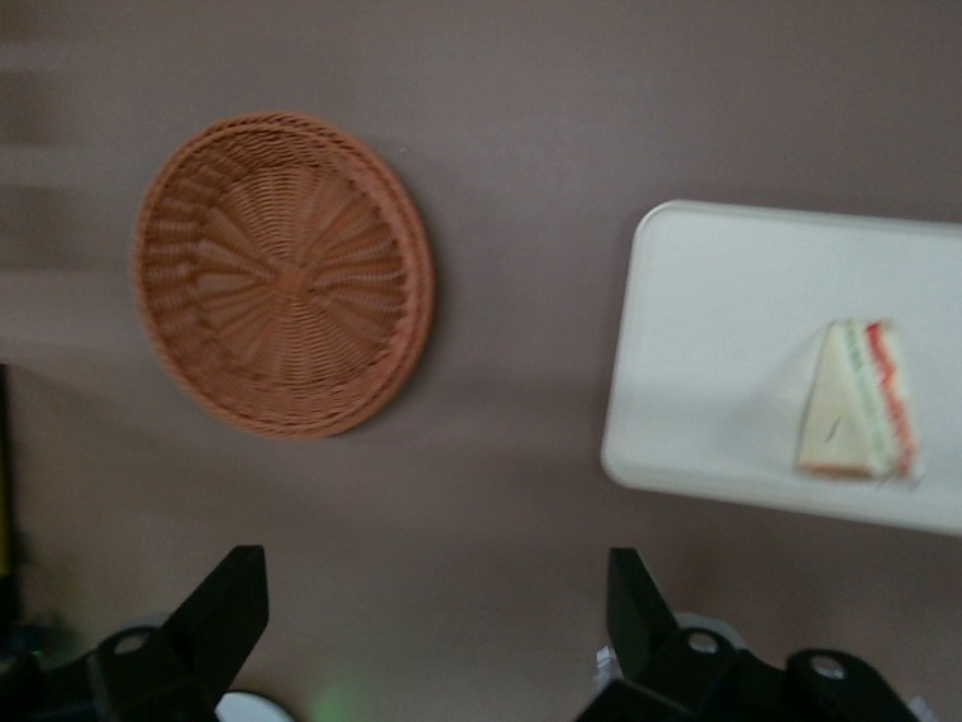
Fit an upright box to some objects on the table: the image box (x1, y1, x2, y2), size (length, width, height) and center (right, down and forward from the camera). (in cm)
1. brown wicker basket: [134, 114, 434, 438], [28.4, 28.3, 5.5], [-18.2, -7.4, 55.4] cm

